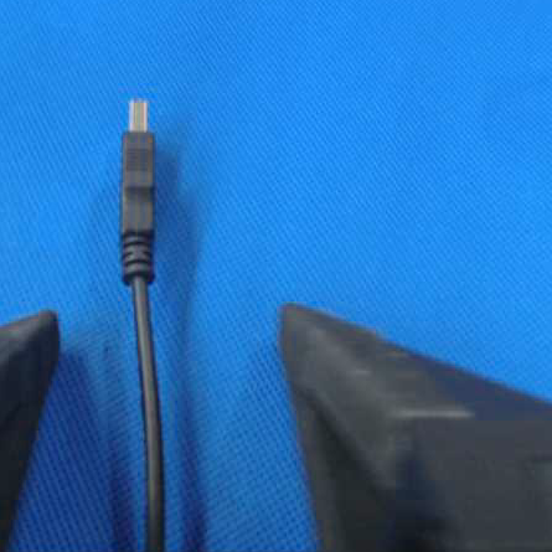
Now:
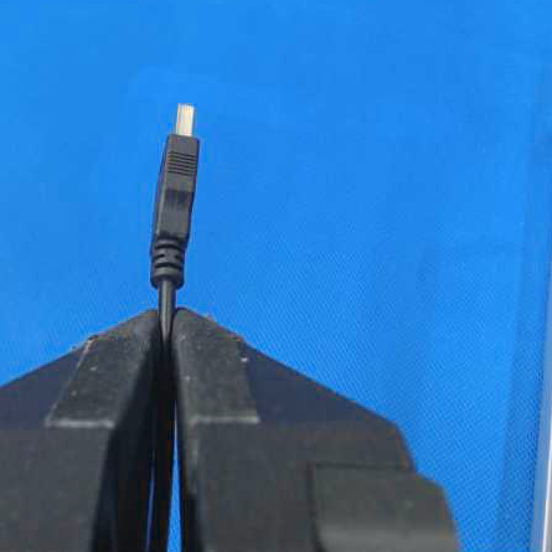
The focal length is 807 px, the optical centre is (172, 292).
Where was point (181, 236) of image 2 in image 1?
moved
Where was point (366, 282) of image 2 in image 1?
[400, 115]
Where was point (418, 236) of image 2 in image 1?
[466, 61]
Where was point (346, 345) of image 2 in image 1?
[378, 191]
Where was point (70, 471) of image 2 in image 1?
on the gripper
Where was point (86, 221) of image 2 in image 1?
[25, 53]
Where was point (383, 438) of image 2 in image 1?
on the gripper
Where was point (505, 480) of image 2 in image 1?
out of view
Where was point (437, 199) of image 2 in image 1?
[487, 18]
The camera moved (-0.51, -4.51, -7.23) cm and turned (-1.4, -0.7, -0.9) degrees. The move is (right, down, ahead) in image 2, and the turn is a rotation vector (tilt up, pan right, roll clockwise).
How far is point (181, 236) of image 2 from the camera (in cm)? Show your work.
In image 1: it moved, so can't triangulate
Estimated depth: about 16.6 cm
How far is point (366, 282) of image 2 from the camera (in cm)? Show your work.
In image 1: (400, 115)
Lens distortion: small
With the camera's turn undone = (400, 115) rotated by (1.4, 0.7, 0.9) degrees = (415, 97)
Shift in y = 97 - 282 = -185 px
Pixels from centre = 97 - 292 = -195 px
Depth = (focal length * move down - pixels from centre * move ahead) / shift = (807 * (-4.51) - (-195) * (-7.23)) / (-185) = (-3639.57 - 1409.85) / (-185) = -5049.42 / (-185) = 27.3 cm
